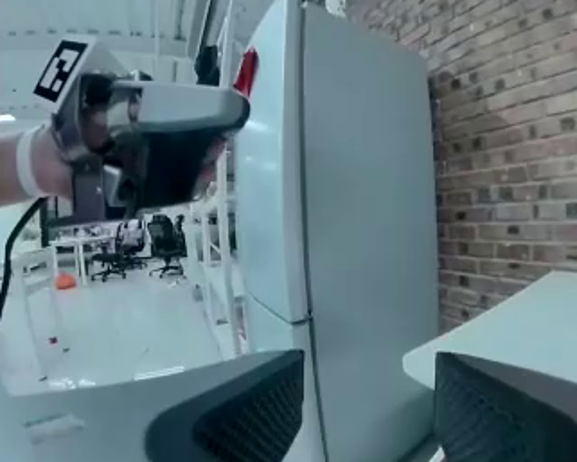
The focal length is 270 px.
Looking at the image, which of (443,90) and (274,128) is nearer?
(274,128)

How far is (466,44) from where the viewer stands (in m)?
0.66

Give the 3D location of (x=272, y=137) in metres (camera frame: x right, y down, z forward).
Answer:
(-0.043, -0.216, 0.625)

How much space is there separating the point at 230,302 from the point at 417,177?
2.658 feet

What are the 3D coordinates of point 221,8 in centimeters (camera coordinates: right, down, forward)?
(-63.7, -175.9, 186.3)

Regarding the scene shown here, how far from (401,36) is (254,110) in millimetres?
773

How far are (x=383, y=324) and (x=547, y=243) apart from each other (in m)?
0.51

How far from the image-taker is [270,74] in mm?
632

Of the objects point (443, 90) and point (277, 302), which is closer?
point (277, 302)

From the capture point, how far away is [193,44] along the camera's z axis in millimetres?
2371

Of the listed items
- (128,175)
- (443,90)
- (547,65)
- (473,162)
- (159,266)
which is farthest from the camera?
(159,266)

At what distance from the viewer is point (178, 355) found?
2.21 m

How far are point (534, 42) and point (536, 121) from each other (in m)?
0.24

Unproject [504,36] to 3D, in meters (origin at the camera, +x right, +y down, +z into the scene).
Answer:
(0.615, -0.605, 0.534)

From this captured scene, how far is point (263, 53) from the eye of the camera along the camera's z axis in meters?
0.68

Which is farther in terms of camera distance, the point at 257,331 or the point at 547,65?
the point at 257,331

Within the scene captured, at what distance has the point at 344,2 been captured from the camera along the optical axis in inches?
27.04

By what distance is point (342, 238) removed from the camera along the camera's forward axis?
2.100 feet

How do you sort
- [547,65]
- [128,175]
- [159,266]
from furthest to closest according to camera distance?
[159,266]
[547,65]
[128,175]

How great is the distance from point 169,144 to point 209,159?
0.106 feet

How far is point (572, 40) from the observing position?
352 millimetres

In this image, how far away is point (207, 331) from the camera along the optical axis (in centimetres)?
257.7

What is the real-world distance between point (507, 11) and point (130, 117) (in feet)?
3.31
